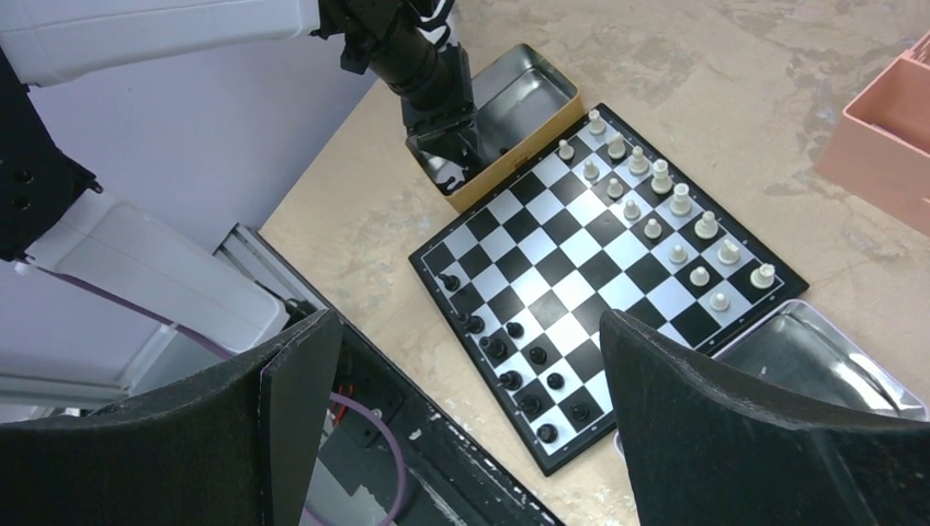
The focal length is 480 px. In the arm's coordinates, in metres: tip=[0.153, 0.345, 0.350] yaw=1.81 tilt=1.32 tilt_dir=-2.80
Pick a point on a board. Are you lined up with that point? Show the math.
Board: pixel (551, 260)
Spot straight below the gripper: (611, 418)
Error right in the picture ≈ -0.041 m
Error up in the picture ≈ 0.158 m
Picture right, in the arm's axes = (cos(yaw), sin(yaw)) = (cos(1.81), sin(1.81)) = (-0.237, 0.972)
Picture up, in the arm's axes = (-sin(yaw), cos(yaw)) = (-0.972, -0.237)
Move = error right · picture right + error up · picture up = -0.041 · (-0.237, 0.972) + 0.158 · (-0.972, -0.237) = (-0.144, -0.077) m
Target = tip + move = (0.153, 0.345) + (-0.144, -0.077) = (0.009, 0.268) m
Distance to move = √((-0.144)² + (-0.077)²) = 0.163 m
Lined up (within 0.02 m)? 0.163 ≥ 0.02, so no
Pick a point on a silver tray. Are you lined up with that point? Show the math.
Silver tray: pixel (792, 350)
Spot straight below the gripper: (611, 418)
Error right in the picture ≈ 0.156 m
Error up in the picture ≈ 0.049 m
Picture right, in the arm's axes = (cos(yaw), sin(yaw)) = (cos(1.81), sin(1.81)) = (-0.237, 0.972)
Picture up, in the arm's axes = (-sin(yaw), cos(yaw)) = (-0.972, -0.237)
Move = error right · picture right + error up · picture up = 0.156 · (-0.237, 0.972) + 0.049 · (-0.972, -0.237) = (-0.085, 0.140) m
Target = tip + move = (0.153, 0.345) + (-0.085, 0.140) = (0.068, 0.485) m
Distance to move = √((-0.085)² + 0.140²) = 0.164 m
Lined up (within 0.02 m)? 0.164 ≥ 0.02, so no
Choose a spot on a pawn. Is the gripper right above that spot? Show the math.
Pawn: pixel (566, 150)
Spot straight below the gripper: (611, 418)
Error right in the picture ≈ -0.012 m
Error up in the picture ≈ 0.280 m
Picture right, in the arm's axes = (cos(yaw), sin(yaw)) = (cos(1.81), sin(1.81)) = (-0.237, 0.972)
Picture up, in the arm's axes = (-sin(yaw), cos(yaw)) = (-0.972, -0.237)
Move = error right · picture right + error up · picture up = -0.012 · (-0.237, 0.972) + 0.280 · (-0.972, -0.237) = (-0.269, -0.078) m
Target = tip + move = (0.153, 0.345) + (-0.269, -0.078) = (-0.116, 0.267) m
Distance to move = √((-0.269)² + (-0.078)²) = 0.280 m
Lined up (within 0.02 m)? 0.280 ≥ 0.02, so no
